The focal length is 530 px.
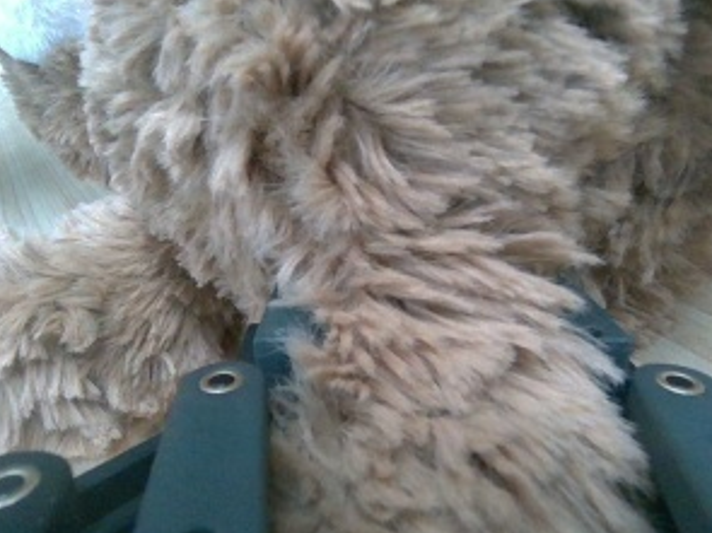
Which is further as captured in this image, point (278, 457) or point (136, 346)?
point (136, 346)

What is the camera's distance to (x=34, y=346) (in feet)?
0.316

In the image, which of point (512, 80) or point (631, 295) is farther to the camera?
point (631, 295)

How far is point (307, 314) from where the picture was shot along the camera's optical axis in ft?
0.247

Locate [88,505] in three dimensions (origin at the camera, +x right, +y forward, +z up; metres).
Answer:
(-0.032, 0.063, -0.028)

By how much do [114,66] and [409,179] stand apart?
0.052 metres

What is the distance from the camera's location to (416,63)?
71 millimetres

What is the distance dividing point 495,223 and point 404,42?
0.028 m

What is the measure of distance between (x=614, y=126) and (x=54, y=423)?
10.8 cm

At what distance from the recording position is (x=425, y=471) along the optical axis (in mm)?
61

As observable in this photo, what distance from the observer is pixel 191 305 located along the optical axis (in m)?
0.108

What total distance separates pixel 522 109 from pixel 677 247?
4.4 cm

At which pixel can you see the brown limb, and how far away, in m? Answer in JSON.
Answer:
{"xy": [430, 276], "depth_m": 0.073}

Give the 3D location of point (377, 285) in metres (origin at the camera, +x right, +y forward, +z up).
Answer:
(0.003, 0.073, -0.003)

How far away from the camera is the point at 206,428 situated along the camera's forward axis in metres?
0.063

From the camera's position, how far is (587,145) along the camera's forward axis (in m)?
0.077

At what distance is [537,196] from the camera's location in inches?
2.98
